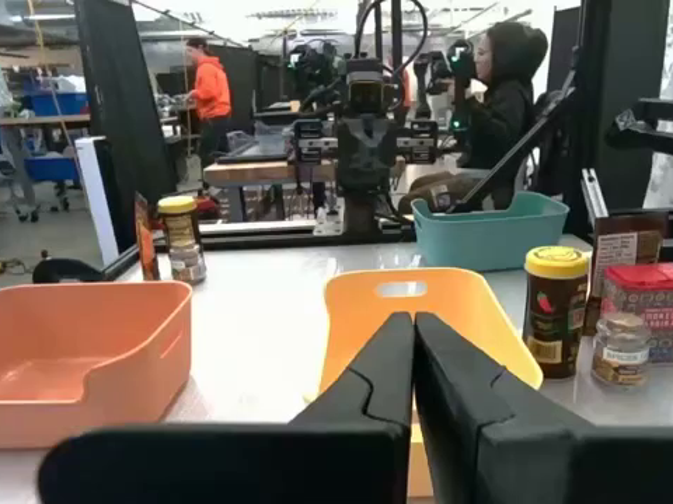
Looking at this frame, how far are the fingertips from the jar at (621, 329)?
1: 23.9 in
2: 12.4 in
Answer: 2: 12.4 in
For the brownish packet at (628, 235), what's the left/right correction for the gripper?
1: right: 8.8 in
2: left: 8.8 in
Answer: 1: right: 8.8 in
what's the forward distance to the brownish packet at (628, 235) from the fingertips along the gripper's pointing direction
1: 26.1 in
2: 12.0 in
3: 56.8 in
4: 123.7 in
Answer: 2: 12.0 in
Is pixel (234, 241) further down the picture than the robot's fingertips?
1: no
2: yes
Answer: 1: no
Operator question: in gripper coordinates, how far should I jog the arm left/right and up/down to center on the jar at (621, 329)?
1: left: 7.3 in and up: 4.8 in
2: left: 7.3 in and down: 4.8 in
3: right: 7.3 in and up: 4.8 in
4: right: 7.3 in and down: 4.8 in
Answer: 4: right: 7.3 in and down: 4.8 in
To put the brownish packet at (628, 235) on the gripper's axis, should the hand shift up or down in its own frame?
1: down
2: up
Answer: 1: down
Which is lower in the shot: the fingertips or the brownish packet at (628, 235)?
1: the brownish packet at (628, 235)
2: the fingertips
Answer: 2: the fingertips
